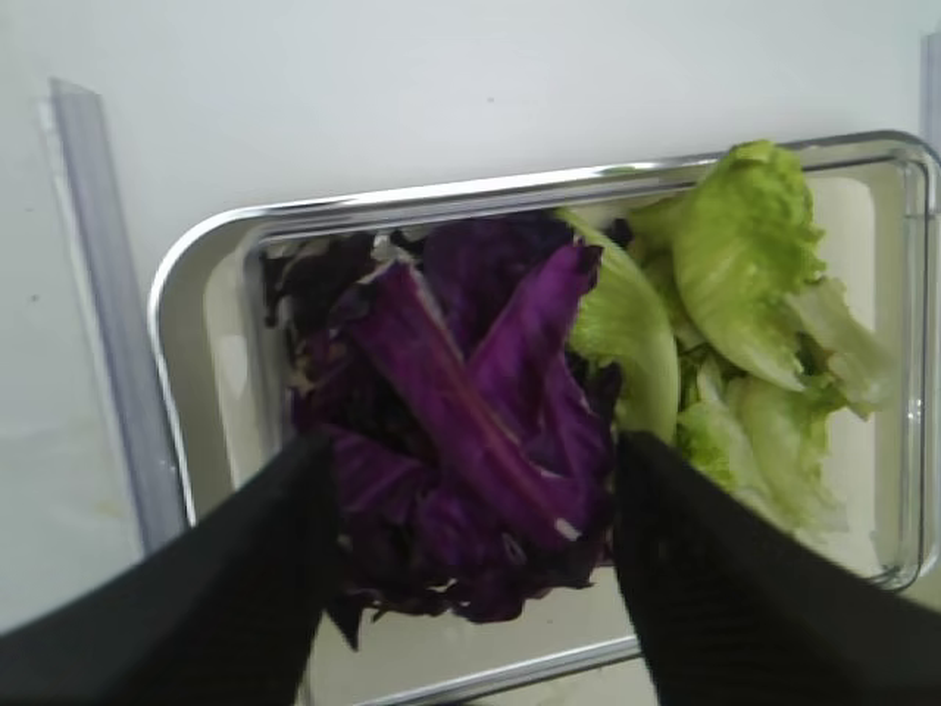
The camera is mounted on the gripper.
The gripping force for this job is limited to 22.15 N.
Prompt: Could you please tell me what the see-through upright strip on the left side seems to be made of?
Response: It seems to be made of clear plastic.

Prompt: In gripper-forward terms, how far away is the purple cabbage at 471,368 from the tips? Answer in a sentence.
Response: Only counting the approach direction, the purple cabbage at 471,368 is forward of the fingertip plane by 3.1 inches.

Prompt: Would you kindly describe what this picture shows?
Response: Two dark, blurry gripper fingers reach over a shiny-rimmed container holding torn purple cabbage leaves and green lettuce leaves on a white surface.

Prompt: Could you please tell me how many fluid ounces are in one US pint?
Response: 16 US fluid ounces

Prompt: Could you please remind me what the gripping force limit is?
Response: The gripping force limit is 22.15 N.

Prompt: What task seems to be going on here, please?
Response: Picking up leafy vegetables

